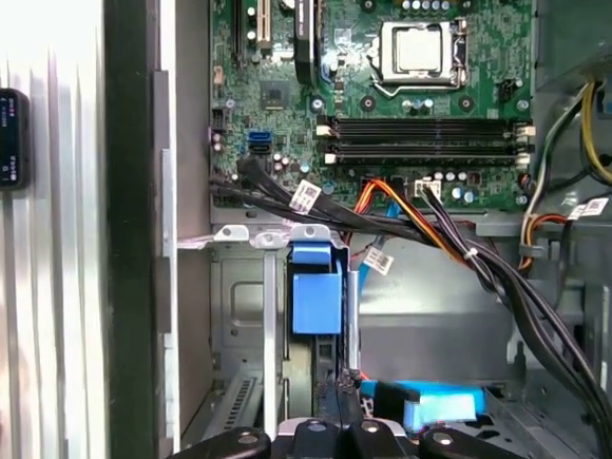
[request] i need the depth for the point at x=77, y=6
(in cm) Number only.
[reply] 33.9
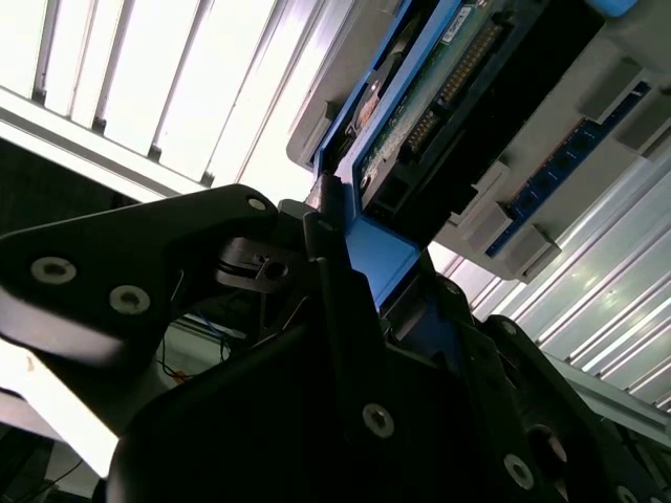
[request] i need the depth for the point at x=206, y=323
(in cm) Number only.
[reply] 117.9
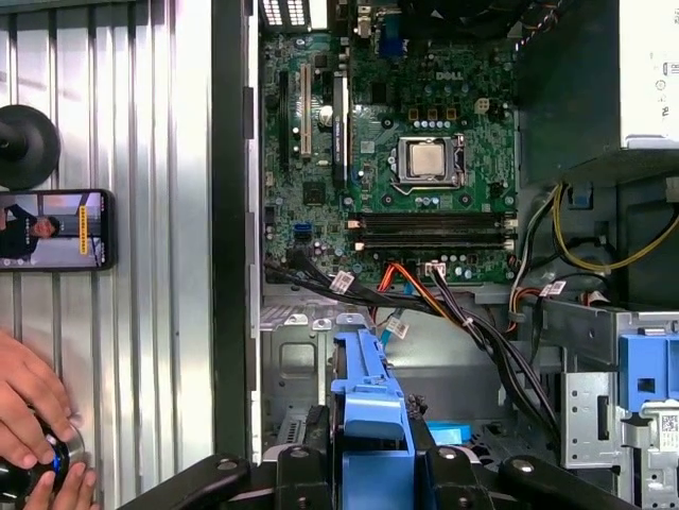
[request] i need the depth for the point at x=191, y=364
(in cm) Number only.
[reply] 42.0
